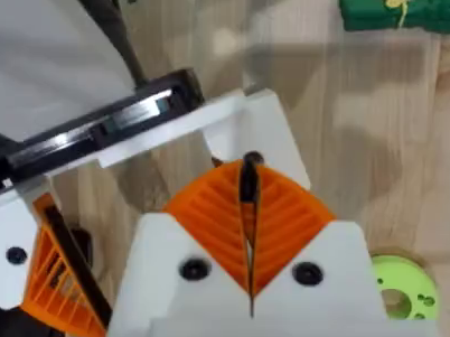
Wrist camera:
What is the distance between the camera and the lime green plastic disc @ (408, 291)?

37.2 cm.

